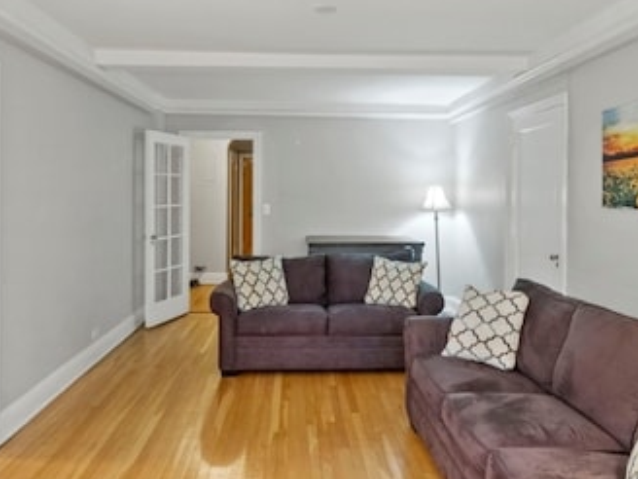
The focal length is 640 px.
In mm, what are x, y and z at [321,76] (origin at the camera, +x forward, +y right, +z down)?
(5384, 27, -1378)

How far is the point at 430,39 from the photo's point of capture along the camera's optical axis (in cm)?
428

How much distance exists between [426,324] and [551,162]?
5.89 feet

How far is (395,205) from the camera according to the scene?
7.58 m

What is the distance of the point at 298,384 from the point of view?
470 cm

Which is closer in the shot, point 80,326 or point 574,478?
point 574,478

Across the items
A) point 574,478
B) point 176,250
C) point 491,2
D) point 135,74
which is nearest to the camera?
point 574,478

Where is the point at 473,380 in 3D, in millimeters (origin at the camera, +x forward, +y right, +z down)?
(3161, 767, 698)

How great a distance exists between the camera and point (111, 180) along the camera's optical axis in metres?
5.70

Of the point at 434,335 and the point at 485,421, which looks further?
the point at 434,335

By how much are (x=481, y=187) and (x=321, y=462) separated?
3.87 metres

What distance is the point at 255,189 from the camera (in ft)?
24.2

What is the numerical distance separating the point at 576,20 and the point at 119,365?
4.15m

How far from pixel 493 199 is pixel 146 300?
3.52 m

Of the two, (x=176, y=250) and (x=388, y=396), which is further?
(x=176, y=250)

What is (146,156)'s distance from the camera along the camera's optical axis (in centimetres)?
618

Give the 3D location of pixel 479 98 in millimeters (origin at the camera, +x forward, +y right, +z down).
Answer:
(6066, 1535, -1349)

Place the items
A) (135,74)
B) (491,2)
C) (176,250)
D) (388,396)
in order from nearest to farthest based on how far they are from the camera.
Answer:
(491,2), (388,396), (135,74), (176,250)

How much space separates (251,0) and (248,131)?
4008 millimetres

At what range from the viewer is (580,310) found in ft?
10.2

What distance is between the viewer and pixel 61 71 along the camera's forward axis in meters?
4.43

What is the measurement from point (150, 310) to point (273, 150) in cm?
233

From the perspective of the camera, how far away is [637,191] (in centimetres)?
357
